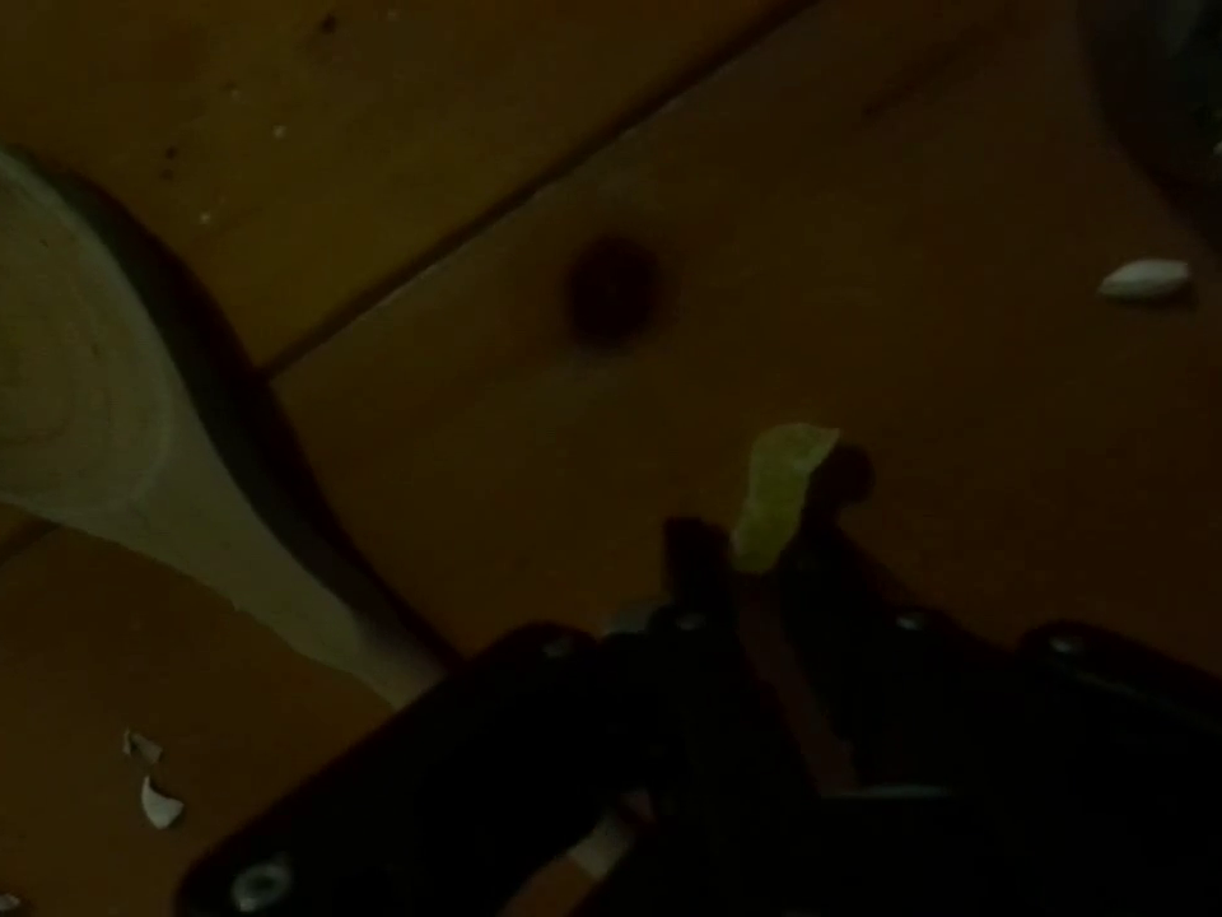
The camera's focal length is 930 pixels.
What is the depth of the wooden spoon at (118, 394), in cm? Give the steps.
Physical size ~ 5.0 cm
Edge pixels: (54, 521), (184, 267)
Size in the image = sqrt((184 - 54)**2 + (521 - 267)**2) = 285 px
Distance = focal length * physical size / size in the image = 930 * 5.0 / 285 = 16.3 cm
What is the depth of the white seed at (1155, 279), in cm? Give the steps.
Physical size ~ 1.4 cm
Edge pixels: (1101, 283), (1191, 277)
Size in the image = sqrt((1191 - 1101)**2 + (283 - 277)**2) = 90 px
Distance = focal length * physical size / size in the image = 930 * 1.4 / 90 = 14.5 cm
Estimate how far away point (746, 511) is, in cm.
16.6
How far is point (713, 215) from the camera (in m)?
0.152
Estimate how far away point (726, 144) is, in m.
0.148
